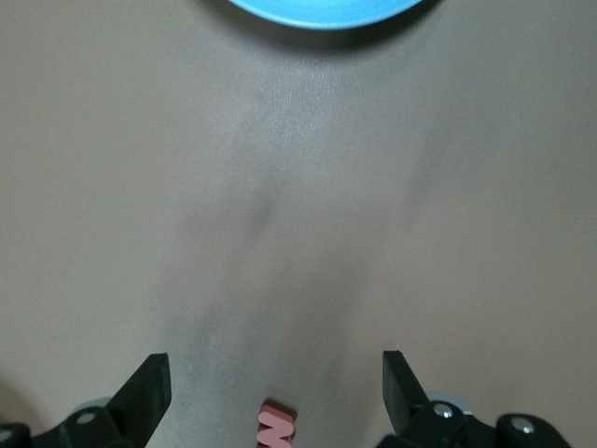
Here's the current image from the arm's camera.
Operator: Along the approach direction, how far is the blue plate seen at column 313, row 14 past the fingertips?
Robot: 0.062 meters
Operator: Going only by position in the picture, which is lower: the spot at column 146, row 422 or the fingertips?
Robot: The spot at column 146, row 422
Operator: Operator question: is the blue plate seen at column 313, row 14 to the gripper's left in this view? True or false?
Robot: False
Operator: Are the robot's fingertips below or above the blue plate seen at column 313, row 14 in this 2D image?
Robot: Below
